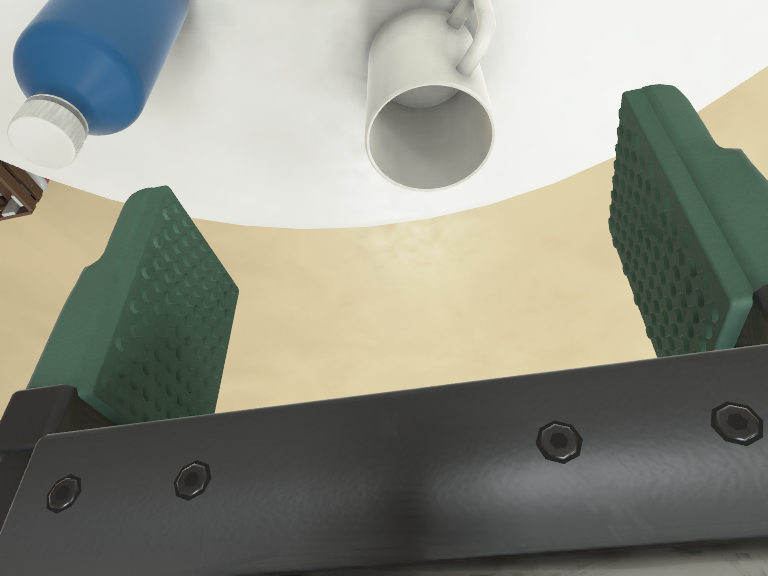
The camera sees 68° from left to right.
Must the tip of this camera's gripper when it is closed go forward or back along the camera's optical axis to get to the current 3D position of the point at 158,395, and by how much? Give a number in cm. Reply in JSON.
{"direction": "back", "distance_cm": 2.2}

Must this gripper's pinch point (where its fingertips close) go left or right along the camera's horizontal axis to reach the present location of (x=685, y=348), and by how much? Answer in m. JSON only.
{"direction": "right", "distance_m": 0.047}

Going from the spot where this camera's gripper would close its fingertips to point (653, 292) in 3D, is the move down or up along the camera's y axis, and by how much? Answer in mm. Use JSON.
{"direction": "down", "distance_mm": 20}

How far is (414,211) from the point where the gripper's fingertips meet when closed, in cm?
45.2

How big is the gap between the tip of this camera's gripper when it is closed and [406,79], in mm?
256

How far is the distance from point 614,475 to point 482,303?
181.9cm

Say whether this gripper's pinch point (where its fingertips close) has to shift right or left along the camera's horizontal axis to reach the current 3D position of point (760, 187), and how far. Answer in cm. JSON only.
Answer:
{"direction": "right", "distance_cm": 5.3}

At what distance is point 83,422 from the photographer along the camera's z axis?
0.092 m

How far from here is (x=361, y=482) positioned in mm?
63

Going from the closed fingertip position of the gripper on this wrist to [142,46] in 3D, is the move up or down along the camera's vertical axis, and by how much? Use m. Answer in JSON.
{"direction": "up", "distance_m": 0.123}

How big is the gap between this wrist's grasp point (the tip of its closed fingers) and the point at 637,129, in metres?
0.052

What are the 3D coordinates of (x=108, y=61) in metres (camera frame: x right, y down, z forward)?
(-0.150, -0.123, 0.307)

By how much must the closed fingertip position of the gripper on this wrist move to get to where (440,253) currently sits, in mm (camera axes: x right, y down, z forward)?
(164, -83, 1536)

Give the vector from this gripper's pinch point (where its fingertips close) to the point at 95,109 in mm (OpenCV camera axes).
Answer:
(-162, -80, 181)

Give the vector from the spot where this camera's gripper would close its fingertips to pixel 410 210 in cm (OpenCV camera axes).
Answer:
(2.4, -6.0, 44.6)

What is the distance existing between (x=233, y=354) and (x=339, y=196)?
5.328ft

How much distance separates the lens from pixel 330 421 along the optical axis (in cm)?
6.9

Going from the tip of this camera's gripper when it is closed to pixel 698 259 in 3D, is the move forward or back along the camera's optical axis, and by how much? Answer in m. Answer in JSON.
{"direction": "back", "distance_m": 0.047}

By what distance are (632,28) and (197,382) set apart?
1.465 ft

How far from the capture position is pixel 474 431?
6.4 cm
